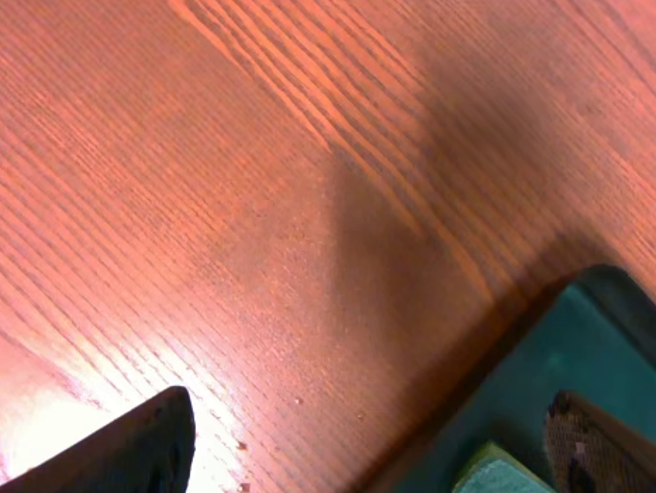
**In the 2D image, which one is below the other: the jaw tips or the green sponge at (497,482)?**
the green sponge at (497,482)

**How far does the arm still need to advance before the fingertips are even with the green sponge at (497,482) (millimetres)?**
about 88 mm

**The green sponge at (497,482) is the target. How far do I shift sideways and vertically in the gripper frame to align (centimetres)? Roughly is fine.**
right by 7 cm / down by 14 cm

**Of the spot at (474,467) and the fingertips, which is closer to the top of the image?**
the fingertips

